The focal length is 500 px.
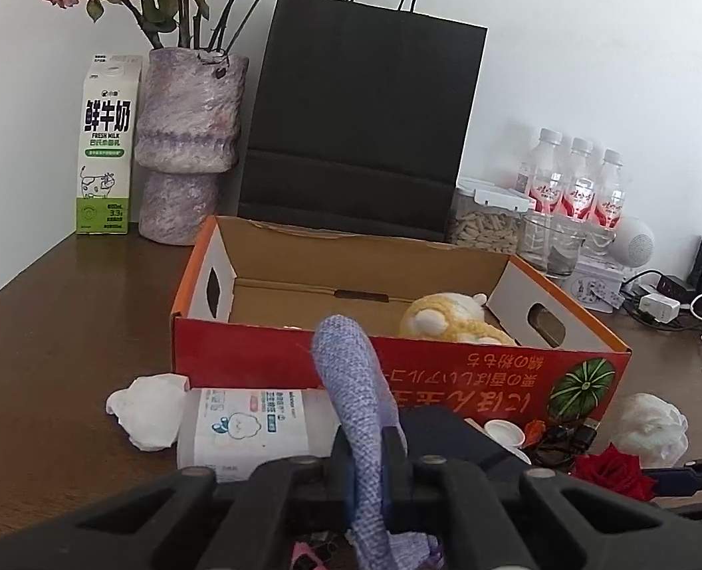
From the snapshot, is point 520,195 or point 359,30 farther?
point 520,195

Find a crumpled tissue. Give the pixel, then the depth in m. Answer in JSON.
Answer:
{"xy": [147, 408], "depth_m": 0.259}

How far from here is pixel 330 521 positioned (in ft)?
0.300

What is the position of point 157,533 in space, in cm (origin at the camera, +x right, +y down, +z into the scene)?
(-3.1, 3.8, 6.7)

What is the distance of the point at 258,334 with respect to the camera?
11.05 inches

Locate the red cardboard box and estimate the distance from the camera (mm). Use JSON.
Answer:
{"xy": [266, 349], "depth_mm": 285}

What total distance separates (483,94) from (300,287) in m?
0.407

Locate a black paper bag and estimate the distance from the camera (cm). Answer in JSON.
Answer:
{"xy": [365, 122], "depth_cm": 57.3}

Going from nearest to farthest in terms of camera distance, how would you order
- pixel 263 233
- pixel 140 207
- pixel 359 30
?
pixel 263 233 → pixel 359 30 → pixel 140 207

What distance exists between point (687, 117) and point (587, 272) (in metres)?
0.398

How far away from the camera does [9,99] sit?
0.598 metres

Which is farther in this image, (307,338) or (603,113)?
(603,113)

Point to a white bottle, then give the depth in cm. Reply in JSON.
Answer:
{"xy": [254, 421], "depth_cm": 24.3}

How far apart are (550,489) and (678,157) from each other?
0.893 m

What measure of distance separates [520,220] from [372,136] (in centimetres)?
22.2

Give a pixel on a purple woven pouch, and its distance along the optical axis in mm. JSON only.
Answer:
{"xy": [353, 374], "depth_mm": 141}

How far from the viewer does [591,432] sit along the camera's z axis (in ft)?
1.077

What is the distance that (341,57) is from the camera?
547 mm

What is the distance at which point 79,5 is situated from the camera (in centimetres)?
56.5

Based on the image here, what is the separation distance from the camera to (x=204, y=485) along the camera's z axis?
85 mm

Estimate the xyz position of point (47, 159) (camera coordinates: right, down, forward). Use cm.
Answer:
(-46.5, -19.9, 64.2)

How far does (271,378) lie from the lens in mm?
292

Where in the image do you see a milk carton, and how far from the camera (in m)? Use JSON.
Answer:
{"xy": [106, 149], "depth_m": 0.559}
